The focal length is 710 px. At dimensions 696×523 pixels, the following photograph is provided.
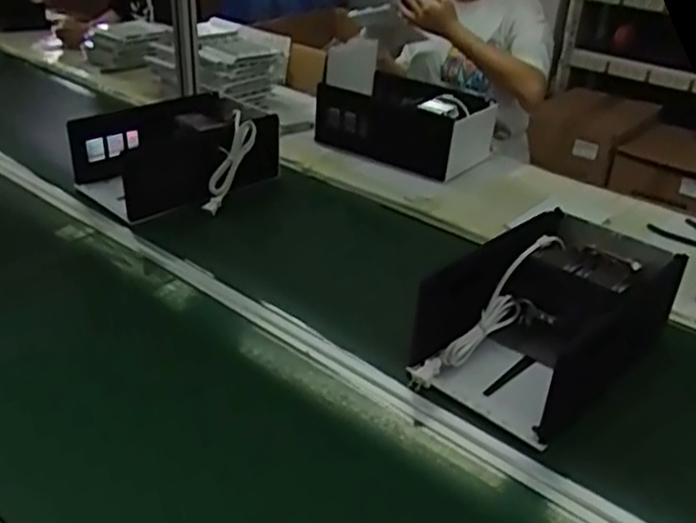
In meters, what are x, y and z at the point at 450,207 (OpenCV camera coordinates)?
(0.191, -0.101, 1.335)

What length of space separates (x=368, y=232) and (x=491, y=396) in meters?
0.671

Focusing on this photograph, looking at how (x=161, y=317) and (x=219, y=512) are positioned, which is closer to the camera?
(x=161, y=317)

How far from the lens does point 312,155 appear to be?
1.579 meters

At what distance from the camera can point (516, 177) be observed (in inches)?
55.36

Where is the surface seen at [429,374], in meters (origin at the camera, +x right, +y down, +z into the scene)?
(0.104, 0.144, 0.914)

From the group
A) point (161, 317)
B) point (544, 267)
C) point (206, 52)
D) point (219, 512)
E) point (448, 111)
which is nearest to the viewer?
point (544, 267)

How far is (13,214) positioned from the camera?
1.324 m

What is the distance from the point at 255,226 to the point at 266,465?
1.487 feet

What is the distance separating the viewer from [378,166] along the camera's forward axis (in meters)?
1.520

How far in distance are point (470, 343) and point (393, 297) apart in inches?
27.17

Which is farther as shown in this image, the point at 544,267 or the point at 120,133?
the point at 120,133

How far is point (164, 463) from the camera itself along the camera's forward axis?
1.235m

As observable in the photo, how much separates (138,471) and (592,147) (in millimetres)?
2165

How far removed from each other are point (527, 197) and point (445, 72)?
0.534 m

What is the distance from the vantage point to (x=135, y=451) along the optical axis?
4.001 ft

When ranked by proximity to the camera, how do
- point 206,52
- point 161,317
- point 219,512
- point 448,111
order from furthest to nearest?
point 206,52 > point 448,111 > point 219,512 > point 161,317

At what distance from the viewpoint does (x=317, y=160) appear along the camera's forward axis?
1.569 metres

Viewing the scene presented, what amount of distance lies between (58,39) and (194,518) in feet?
5.486

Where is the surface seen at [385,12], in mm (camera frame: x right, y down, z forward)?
(90, -597, 1715)

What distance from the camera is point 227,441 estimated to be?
1218 millimetres

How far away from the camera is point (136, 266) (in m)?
1.152

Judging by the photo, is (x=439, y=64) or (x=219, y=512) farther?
(x=439, y=64)
